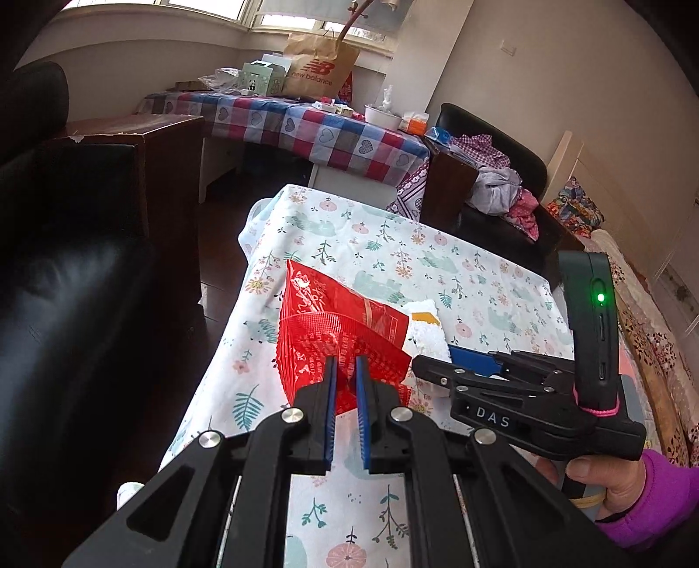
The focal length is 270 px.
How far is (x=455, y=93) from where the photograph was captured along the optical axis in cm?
115.4

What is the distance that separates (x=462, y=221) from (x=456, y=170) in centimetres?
20.9

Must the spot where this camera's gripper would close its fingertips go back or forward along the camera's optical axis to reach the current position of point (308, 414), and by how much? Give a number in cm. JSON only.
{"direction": "back", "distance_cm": 5.1}

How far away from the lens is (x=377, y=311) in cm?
15.1

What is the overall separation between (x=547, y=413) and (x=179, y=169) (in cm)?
58.9

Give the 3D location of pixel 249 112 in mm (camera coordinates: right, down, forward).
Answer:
(-374, -703, 797)

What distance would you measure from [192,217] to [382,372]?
0.577 m

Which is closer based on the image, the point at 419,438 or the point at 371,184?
the point at 419,438

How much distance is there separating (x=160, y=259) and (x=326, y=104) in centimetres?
92.1

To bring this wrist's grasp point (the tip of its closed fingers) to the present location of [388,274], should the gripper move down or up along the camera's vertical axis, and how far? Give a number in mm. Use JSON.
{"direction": "up", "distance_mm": 60}

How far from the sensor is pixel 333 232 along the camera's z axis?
1.070 feet

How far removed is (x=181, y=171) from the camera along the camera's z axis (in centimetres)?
39.9

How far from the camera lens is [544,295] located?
415mm

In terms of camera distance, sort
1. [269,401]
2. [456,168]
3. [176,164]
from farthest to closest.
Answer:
[456,168] > [176,164] > [269,401]

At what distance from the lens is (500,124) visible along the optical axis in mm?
1210

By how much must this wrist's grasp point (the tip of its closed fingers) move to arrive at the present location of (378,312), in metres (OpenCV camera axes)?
(0.018, -0.026, 0.021)

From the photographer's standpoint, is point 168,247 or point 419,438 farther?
point 168,247

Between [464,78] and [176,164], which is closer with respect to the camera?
[176,164]

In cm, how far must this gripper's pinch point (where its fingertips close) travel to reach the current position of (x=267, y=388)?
6.8

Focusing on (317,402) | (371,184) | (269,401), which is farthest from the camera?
(371,184)

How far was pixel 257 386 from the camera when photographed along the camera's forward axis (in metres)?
0.163

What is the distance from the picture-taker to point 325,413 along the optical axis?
78mm

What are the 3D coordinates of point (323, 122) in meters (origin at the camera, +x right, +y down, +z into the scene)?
(-0.085, -0.624, 0.819)

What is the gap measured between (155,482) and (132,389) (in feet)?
1.675

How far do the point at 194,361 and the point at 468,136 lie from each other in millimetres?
1563

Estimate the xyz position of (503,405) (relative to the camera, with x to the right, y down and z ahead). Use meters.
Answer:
(0.080, 0.055, 0.113)

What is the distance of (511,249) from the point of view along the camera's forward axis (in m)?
1.019
